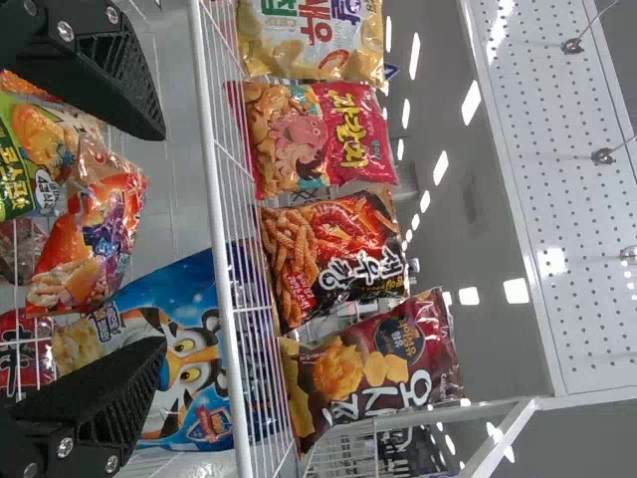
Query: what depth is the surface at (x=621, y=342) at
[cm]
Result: 52.7 centimeters
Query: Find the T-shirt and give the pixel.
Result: not in this picture
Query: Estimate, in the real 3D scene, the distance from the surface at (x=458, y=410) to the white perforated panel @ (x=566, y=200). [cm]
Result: 33.7 centimeters
